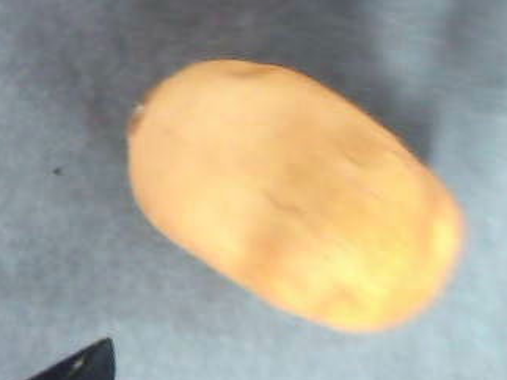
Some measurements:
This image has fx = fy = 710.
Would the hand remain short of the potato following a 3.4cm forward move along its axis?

Yes.

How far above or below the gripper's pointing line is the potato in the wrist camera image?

That's 1.8cm up, gripper frame.

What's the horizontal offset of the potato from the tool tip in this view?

Around 0.9cm left.

